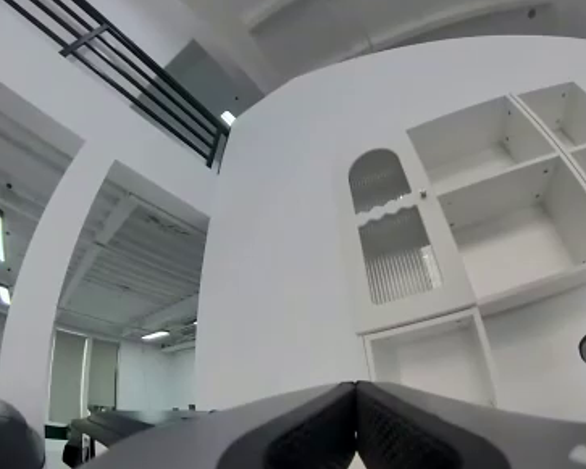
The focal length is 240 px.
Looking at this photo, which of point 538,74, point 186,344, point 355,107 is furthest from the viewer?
point 186,344

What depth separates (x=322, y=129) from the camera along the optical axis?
5.065ft

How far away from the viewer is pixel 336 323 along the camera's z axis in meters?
0.876

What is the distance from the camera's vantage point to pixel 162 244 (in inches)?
104.40

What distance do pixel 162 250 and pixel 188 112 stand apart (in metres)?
1.488

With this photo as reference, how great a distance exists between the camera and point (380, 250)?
0.613 m

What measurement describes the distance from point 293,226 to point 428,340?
2.791 ft

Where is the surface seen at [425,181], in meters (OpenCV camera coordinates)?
(0.365, -0.161, 0.617)

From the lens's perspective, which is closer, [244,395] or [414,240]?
[414,240]

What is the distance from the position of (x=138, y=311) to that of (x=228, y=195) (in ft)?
13.053

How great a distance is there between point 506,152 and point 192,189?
1.950 meters

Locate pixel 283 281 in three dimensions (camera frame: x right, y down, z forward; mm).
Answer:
(-49, 219, 1150)

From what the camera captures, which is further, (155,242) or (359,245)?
(155,242)

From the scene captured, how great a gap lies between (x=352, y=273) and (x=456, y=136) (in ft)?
2.187

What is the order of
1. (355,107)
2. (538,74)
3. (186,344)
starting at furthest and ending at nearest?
(186,344)
(355,107)
(538,74)

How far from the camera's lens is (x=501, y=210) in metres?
0.616

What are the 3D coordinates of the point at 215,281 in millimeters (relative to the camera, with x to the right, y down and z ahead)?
(-485, 281, 1519)

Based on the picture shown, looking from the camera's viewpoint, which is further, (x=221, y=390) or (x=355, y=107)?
(x=355, y=107)

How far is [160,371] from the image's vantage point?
5379 millimetres

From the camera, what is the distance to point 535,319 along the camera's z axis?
455mm

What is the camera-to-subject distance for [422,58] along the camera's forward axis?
1.333 metres

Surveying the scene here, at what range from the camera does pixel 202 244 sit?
2.719 meters

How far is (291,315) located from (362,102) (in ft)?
4.406
